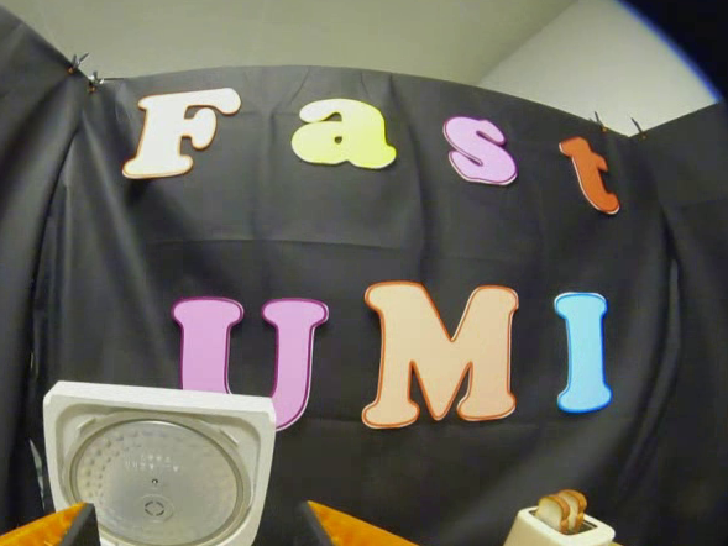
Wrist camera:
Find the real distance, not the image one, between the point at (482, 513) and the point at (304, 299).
65.7 cm.
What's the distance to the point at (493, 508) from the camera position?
71.0 cm.
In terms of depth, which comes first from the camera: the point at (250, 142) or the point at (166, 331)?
The point at (166, 331).
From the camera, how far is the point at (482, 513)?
70.3 cm.
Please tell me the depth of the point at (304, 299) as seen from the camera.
72.9 cm.
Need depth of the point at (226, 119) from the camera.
87.8 cm.
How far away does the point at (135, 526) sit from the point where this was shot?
29.2 cm.
